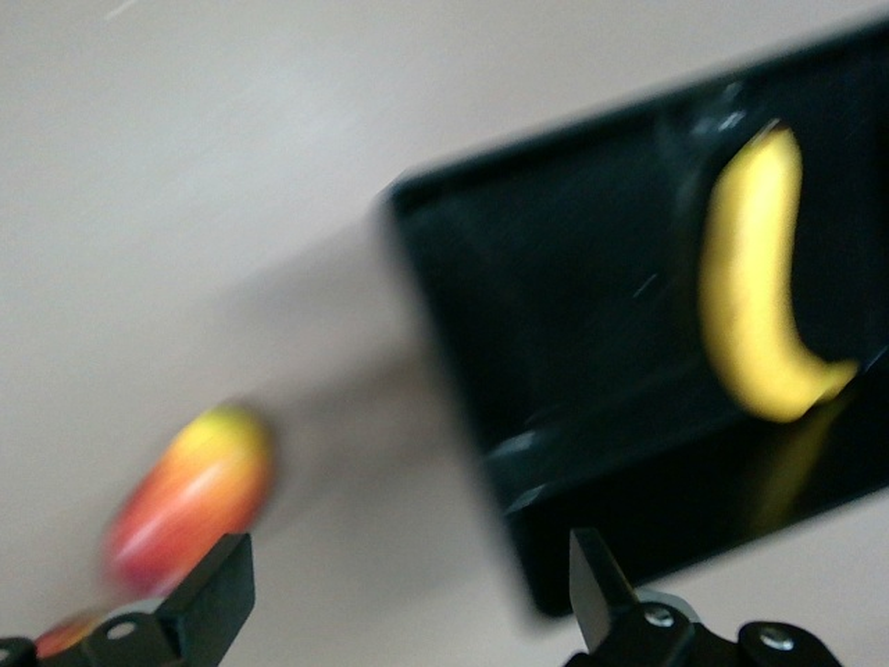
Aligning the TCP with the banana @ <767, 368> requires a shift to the right.
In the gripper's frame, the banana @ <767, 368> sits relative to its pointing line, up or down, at 3.0 cm up.
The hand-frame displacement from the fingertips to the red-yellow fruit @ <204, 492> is 12.1 cm left, 3.1 cm down and 12.2 cm forward.
